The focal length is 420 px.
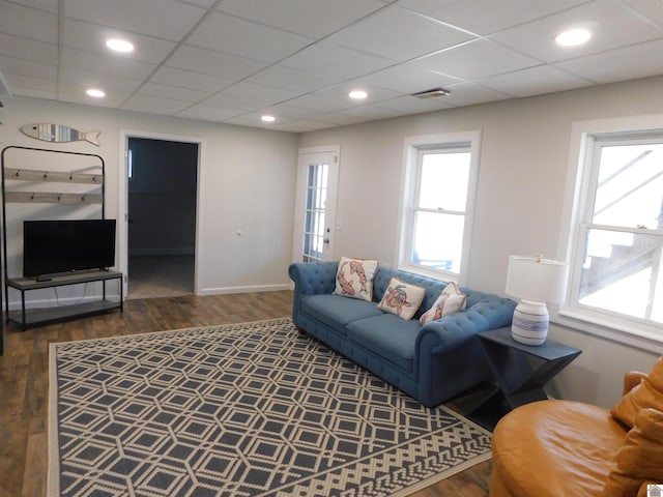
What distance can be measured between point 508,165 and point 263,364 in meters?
2.69

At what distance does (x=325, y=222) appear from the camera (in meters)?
5.90

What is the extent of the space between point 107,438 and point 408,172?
139 inches

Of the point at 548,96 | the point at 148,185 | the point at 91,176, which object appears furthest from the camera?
the point at 148,185

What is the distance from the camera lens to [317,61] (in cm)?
282

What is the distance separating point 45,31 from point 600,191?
382 cm

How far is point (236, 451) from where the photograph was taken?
245cm

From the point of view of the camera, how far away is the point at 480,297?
3533 millimetres

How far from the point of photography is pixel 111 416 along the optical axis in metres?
2.73

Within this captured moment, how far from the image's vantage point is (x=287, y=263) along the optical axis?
6699 mm

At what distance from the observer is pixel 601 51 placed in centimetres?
231

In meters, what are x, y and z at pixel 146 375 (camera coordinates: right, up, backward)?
(-1.46, -1.00, -3.36)

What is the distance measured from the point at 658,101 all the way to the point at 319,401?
9.80 feet

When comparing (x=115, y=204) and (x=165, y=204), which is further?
(x=165, y=204)

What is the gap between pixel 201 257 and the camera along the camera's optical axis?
235 inches

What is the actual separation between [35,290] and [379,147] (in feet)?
14.2

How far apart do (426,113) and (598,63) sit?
1.90 m

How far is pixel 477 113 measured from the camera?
3.79 m

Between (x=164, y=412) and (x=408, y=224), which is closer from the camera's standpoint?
(x=164, y=412)

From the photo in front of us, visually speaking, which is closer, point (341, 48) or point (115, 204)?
point (341, 48)

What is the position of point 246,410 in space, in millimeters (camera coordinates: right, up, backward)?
(-587, -1113, -2918)

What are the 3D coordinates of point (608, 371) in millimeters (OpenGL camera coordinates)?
(1904, -844, -2920)

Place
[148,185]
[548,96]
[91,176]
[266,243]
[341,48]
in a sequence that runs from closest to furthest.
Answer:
[341,48], [548,96], [91,176], [266,243], [148,185]
